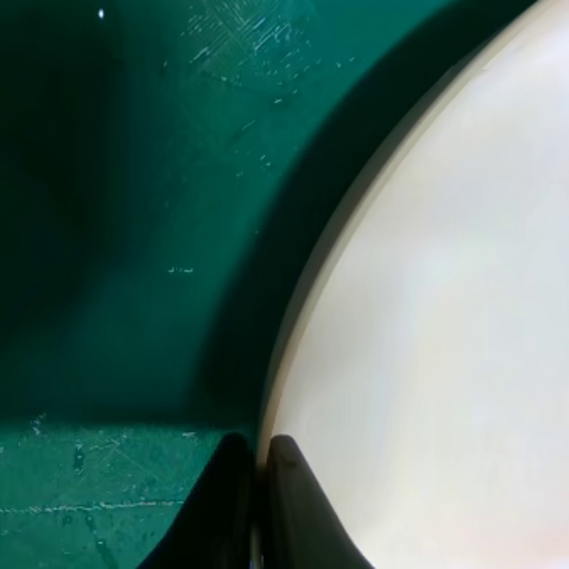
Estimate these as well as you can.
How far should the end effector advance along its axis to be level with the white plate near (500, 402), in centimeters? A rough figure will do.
~2 cm
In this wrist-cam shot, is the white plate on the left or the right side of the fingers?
right
